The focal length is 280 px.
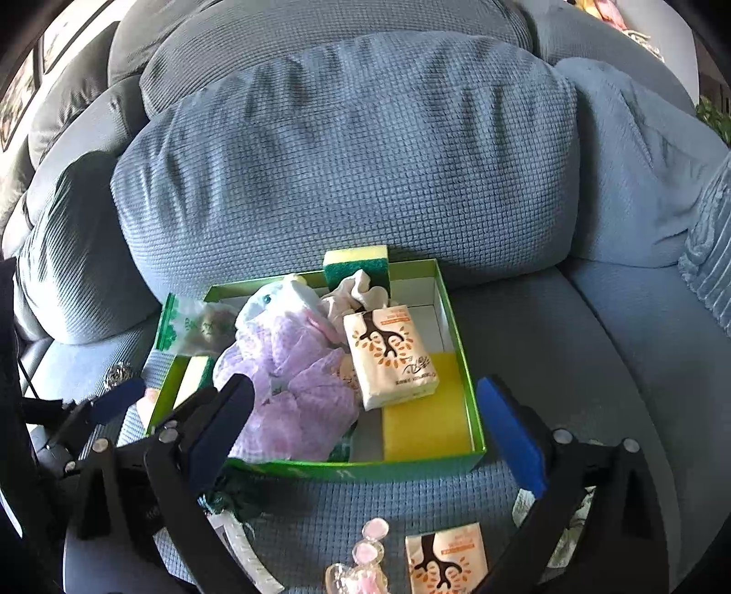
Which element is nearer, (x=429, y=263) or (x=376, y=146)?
(x=376, y=146)

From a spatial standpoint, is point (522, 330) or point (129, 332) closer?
point (522, 330)

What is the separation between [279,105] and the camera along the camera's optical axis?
9.32 inches

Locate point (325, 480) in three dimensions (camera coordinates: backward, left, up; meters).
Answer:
(-0.190, 0.034, -0.145)

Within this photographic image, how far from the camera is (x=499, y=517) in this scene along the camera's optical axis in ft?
0.501

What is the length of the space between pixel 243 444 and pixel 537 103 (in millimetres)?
416

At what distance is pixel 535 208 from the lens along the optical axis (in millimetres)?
267

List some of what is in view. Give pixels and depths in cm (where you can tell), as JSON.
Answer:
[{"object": "white strip", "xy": [241, 544]}, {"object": "purple cloth", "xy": [293, 379], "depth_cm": 18.8}, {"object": "green box", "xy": [472, 388]}, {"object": "tissue pack", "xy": [389, 362], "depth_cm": 19.0}, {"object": "big cushion", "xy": [347, 160], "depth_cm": 25.0}]

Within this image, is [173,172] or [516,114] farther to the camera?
[173,172]

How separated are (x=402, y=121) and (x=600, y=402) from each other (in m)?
0.353

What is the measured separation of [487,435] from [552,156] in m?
0.297

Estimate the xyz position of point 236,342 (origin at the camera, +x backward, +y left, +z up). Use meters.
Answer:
(-0.212, 0.108, -0.035)

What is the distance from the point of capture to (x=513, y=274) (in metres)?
0.335

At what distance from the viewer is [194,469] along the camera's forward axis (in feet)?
0.189

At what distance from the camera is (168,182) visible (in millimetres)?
247

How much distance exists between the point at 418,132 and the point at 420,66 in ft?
0.276

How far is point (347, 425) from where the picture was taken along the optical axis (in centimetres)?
19.1

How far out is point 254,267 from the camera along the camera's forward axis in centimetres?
29.6
